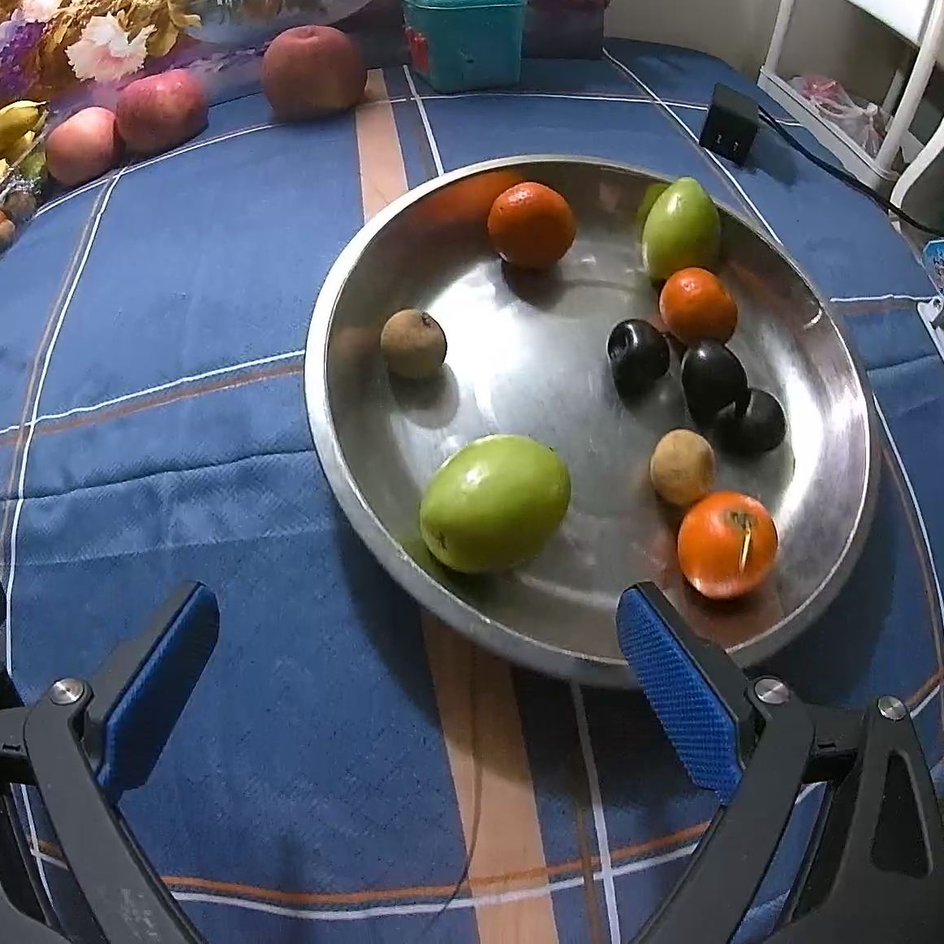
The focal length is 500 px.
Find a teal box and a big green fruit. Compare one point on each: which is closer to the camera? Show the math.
Teal box: at (466, 36), depth ~ 26.1 cm
Big green fruit: at (493, 503), depth ~ 13.3 cm
Depths: 13.3 < 26.1
Answer: big green fruit
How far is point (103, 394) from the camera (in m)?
0.210
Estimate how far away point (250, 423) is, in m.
0.194
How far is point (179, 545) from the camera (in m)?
0.175
